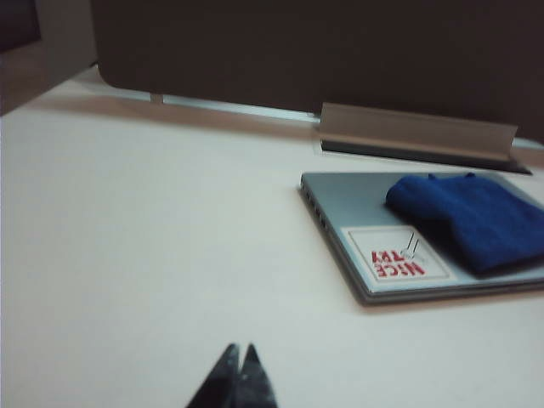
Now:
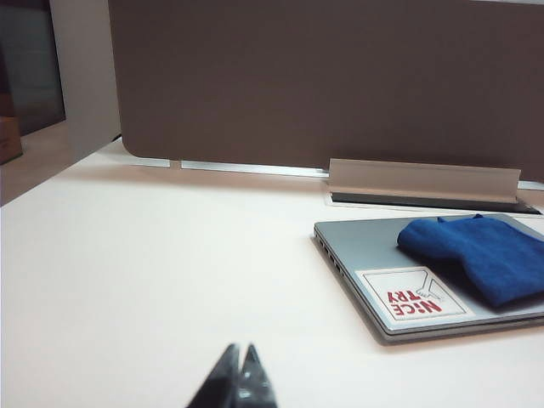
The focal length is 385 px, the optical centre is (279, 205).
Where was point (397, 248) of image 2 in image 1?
[385, 205]
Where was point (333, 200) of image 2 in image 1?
[323, 148]
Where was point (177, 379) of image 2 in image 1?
[152, 335]
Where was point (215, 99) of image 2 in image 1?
[201, 28]
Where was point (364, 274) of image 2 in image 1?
[349, 231]
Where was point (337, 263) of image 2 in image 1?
[322, 218]
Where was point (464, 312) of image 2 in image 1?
[447, 276]
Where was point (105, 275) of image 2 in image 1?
[79, 220]
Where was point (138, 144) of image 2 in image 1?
[117, 76]
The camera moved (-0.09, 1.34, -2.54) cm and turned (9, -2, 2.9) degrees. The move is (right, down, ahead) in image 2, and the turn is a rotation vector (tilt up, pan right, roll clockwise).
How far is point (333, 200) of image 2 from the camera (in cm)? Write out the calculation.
In image 1: (323, 148)
Lens distortion: small
Without the rotation = (323, 148) rotated by (-9, 2, -2.9) degrees = (335, 206)
Shift in y = 206 - 200 = 6 px, too small to triangulate
Estimated depth ~ 73.2 cm
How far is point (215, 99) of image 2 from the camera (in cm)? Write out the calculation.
In image 1: (201, 28)
Lens distortion: small
Without the rotation = (201, 28) rotated by (-9, 2, -2.9) degrees = (212, 101)
Shift in x = 212 - 215 = -3 px, too small to triangulate
Estimated depth ~ 78.6 cm
